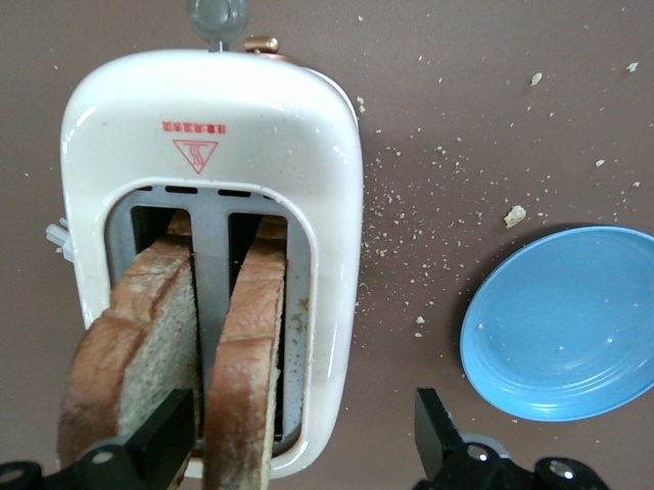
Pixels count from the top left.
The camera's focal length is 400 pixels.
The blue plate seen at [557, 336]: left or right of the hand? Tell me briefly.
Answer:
Should be right.
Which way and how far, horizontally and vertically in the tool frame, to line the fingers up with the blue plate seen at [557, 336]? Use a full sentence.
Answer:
It's 8.7 inches to the right and 1.4 inches down in the gripper's frame.
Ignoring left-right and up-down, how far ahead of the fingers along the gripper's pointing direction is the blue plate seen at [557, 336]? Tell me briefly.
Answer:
7.9 inches from the fingertips.
